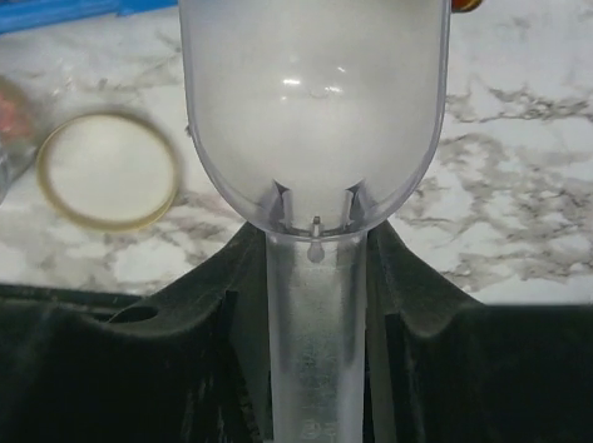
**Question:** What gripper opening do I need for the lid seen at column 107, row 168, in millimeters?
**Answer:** 87

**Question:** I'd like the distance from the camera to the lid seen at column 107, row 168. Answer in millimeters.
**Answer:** 323

